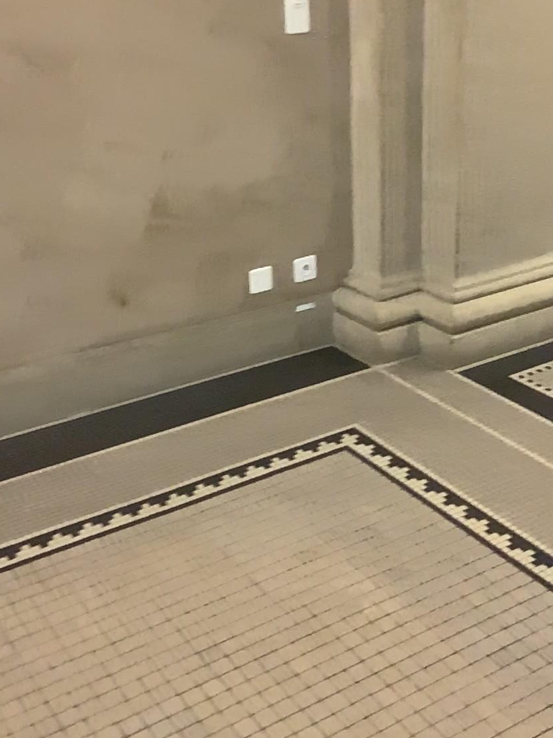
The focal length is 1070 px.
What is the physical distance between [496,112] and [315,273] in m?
0.82

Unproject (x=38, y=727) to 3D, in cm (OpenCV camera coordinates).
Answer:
(-45, 68, 212)

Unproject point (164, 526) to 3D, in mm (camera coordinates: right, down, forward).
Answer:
(-282, 393, 2749)

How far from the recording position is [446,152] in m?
3.36

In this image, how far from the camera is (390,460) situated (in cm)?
300

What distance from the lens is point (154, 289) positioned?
133 inches

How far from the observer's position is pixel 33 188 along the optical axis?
306 cm

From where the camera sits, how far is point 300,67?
3389mm

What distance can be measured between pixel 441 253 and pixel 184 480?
1.19 meters

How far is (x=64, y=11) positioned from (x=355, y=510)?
158cm

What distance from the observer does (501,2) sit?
10.8 ft

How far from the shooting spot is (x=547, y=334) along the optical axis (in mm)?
3724

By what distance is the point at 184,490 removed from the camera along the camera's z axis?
9.53 feet

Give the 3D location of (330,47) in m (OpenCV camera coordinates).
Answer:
(0.18, -1.05, 3.42)

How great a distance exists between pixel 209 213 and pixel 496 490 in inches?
50.0

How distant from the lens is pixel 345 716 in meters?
2.10
